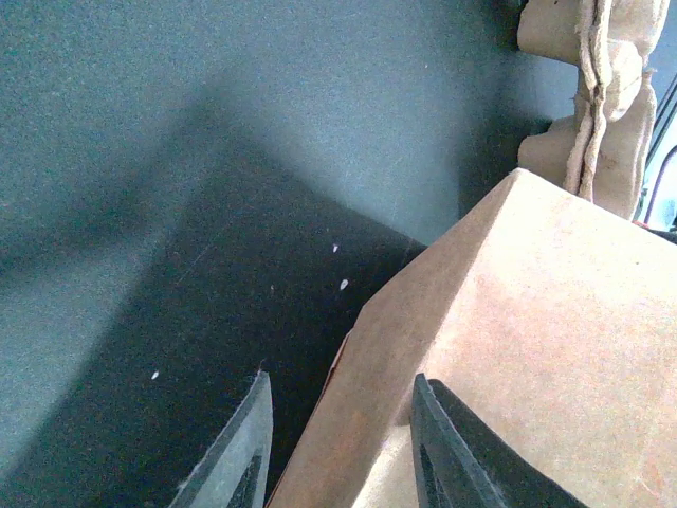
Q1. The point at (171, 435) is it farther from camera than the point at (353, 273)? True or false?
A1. False.

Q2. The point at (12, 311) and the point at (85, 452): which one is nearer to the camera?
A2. Going with the point at (12, 311).

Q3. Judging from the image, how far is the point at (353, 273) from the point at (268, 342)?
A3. I'd say 5 centimetres.

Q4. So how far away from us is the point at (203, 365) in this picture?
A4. 14 centimetres or so.

